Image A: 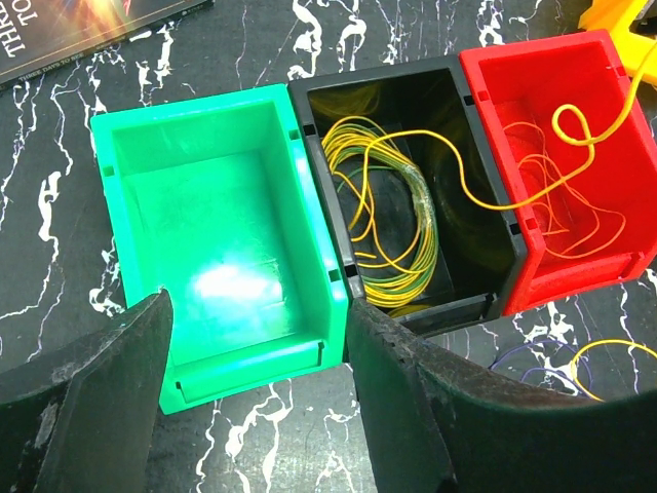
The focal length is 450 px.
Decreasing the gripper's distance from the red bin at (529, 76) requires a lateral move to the right.
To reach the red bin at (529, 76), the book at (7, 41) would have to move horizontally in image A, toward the right.
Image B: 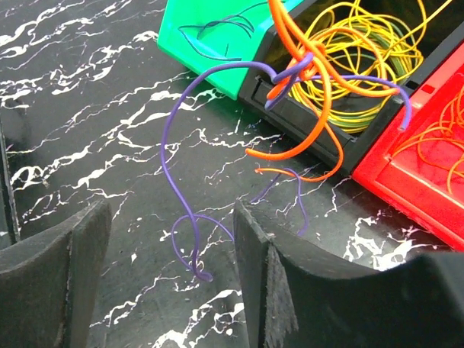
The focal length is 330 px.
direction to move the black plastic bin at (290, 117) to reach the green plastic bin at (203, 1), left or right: left
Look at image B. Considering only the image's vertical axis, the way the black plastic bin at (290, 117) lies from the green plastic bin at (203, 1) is down.
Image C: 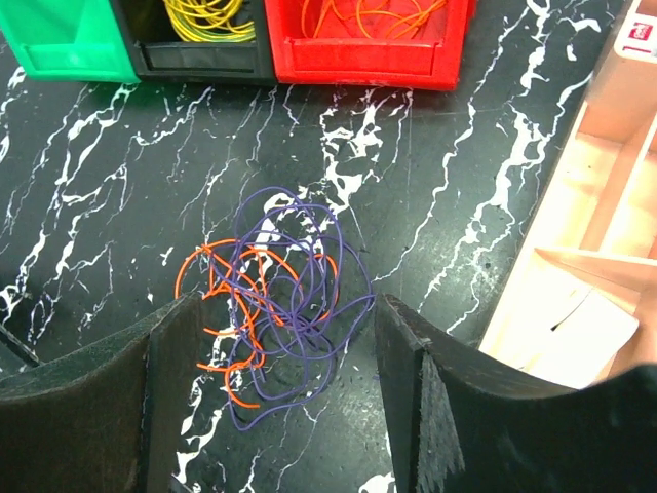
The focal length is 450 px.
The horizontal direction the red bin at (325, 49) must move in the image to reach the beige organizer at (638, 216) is right.
